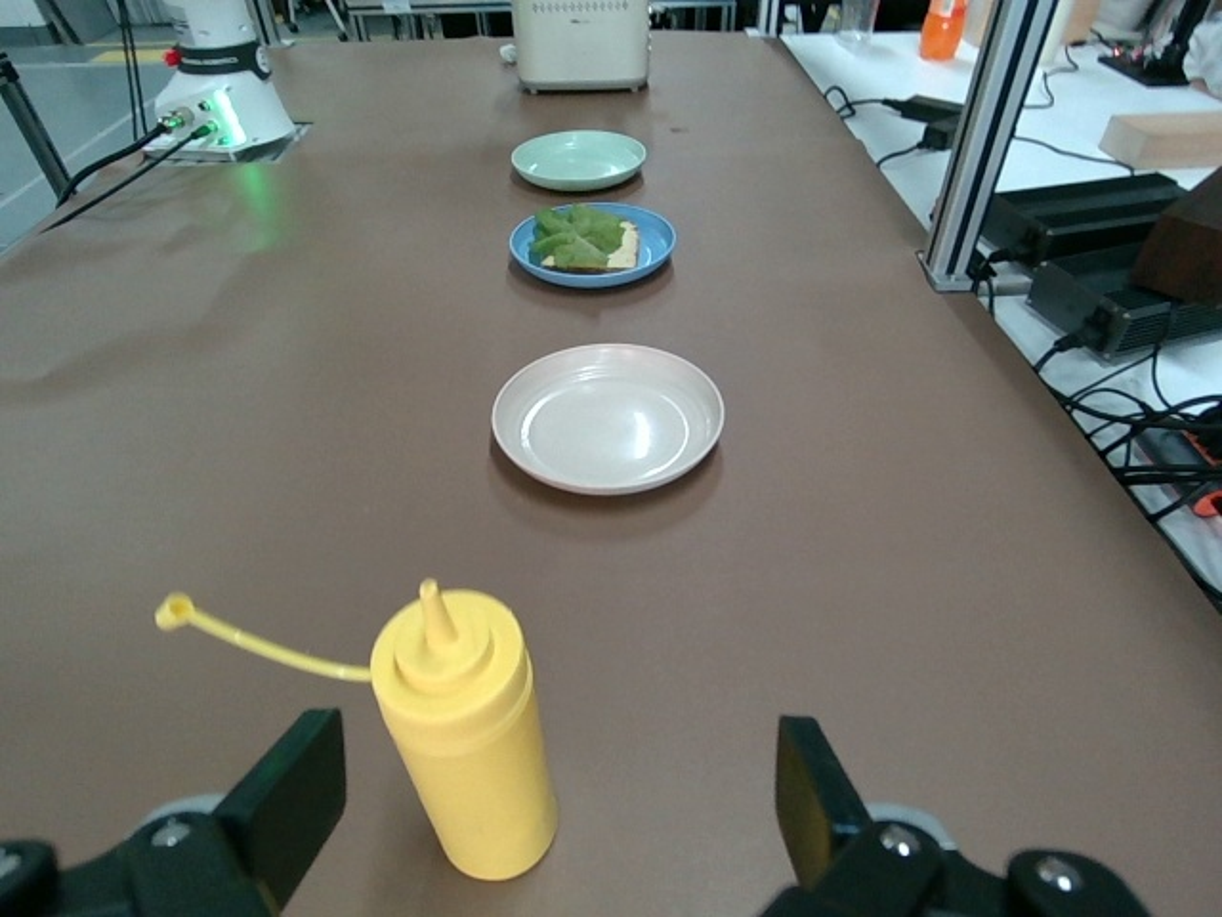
Between the white plate located at (x=600, y=419) and the bottle located at (x=451, y=677), the one lying at greater depth is the white plate.
Measured across, the bottle located at (x=451, y=677) comes to 59 millimetres.
